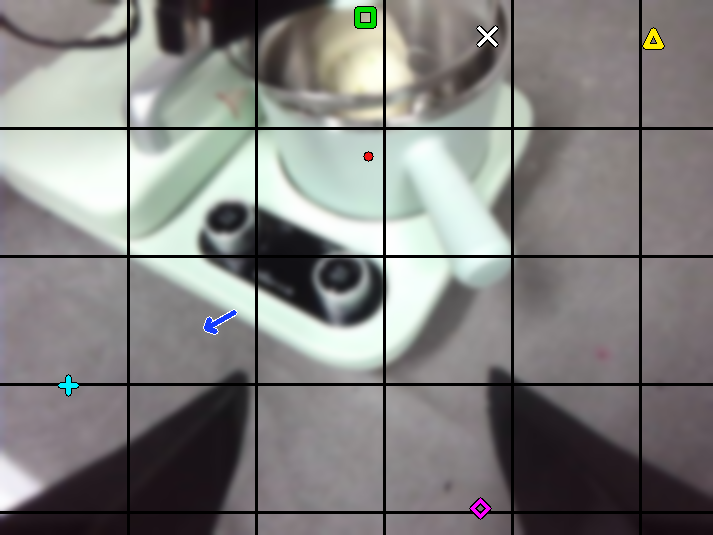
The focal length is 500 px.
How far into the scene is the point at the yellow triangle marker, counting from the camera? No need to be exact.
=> 49 cm
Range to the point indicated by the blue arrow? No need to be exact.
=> 37 cm
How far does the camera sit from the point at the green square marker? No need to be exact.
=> 32 cm
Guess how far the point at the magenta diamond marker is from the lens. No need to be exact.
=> 29 cm
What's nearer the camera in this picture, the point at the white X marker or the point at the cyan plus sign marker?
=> the point at the white X marker
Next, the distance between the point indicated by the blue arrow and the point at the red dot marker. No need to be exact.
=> 18 cm
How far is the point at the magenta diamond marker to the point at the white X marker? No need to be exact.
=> 27 cm
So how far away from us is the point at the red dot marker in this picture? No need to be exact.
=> 28 cm
